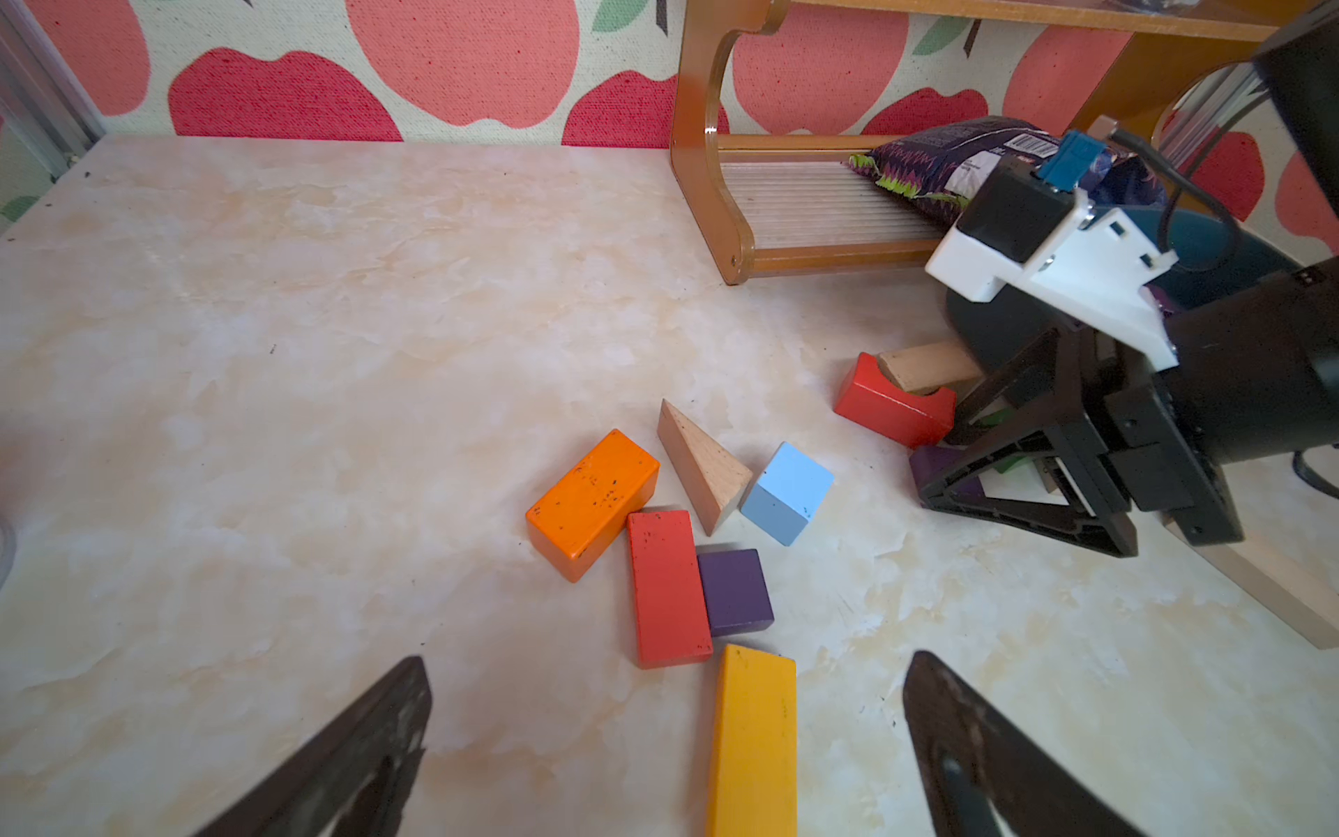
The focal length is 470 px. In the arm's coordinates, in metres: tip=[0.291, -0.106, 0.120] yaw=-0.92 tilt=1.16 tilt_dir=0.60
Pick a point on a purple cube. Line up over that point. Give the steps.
Purple cube: pixel (732, 570)
Spot straight below the gripper: (627, 741)
Gap right in the picture ≈ 0.043 m
Gap up in the picture ≈ 0.059 m
Picture right, in the arm's axes = (cos(yaw), sin(yaw)) = (cos(-0.92), sin(-0.92)) = (0.606, -0.796)
Picture up, in the arm's axes = (-sin(yaw), cos(yaw)) = (0.796, 0.606)
Move = gap right × picture right + gap up × picture up = 0.043 × (0.606, -0.796) + 0.059 × (0.796, 0.606) = (0.073, 0.002) m
Goal = tip + move = (0.291, -0.106) + (0.073, 0.002) = (0.364, -0.104) m
Length of the move = √(0.073² + 0.002²) = 0.073 m
Lined up before the move (within 0.02 m)? 0.073 ≥ 0.02, so no
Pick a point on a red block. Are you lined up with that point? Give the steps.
Red block: pixel (667, 582)
Spot straight below the gripper: (627, 741)
Gap right in the picture ≈ 0.014 m
Gap up in the picture ≈ 0.053 m
Picture right, in the arm's axes = (cos(yaw), sin(yaw)) = (cos(-0.92), sin(-0.92)) = (0.606, -0.796)
Picture up, in the arm's axes = (-sin(yaw), cos(yaw)) = (0.796, 0.606)
Move = gap right × picture right + gap up × picture up = 0.014 × (0.606, -0.796) + 0.053 × (0.796, 0.606) = (0.051, 0.021) m
Goal = tip + move = (0.291, -0.106) + (0.051, 0.021) = (0.342, -0.085) m
Length of the move = √(0.051² + 0.021²) = 0.055 m
Lined up (within 0.02 m)? 0.055 ≥ 0.02, so no
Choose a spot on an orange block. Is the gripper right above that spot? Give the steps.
Orange block: pixel (579, 515)
Spot straight below the gripper: (627, 741)
Gap right in the picture ≈ -0.026 m
Gap up in the picture ≈ 0.073 m
Picture right, in the arm's axes = (cos(yaw), sin(yaw)) = (cos(-0.92), sin(-0.92)) = (0.606, -0.796)
Picture up, in the arm's axes = (-sin(yaw), cos(yaw)) = (0.796, 0.606)
Move = gap right × picture right + gap up × picture up = -0.026 × (0.606, -0.796) + 0.073 × (0.796, 0.606) = (0.042, 0.065) m
Goal = tip + move = (0.291, -0.106) + (0.042, 0.065) = (0.333, -0.041) m
Length of the move = √(0.042² + 0.065²) = 0.077 m
Lined up (within 0.02 m)? 0.077 ≥ 0.02, so no
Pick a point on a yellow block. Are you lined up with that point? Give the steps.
Yellow block: pixel (750, 806)
Spot straight below the gripper: (627, 741)
Gap right in the picture ≈ 0.041 m
Gap up in the picture ≈ -0.019 m
Picture right, in the arm's axes = (cos(yaw), sin(yaw)) = (cos(-0.92), sin(-0.92)) = (0.606, -0.796)
Picture up, in the arm's axes = (-sin(yaw), cos(yaw)) = (0.796, 0.606)
Move = gap right × picture right + gap up × picture up = 0.041 × (0.606, -0.796) + (-0.019) × (0.796, 0.606) = (0.010, -0.044) m
Goal = tip + move = (0.291, -0.106) + (0.010, -0.044) = (0.301, -0.150) m
Length of the move = √(0.010² + (-0.044)²) = 0.045 m
Lined up (within 0.02 m)? 0.045 ≥ 0.02, so no
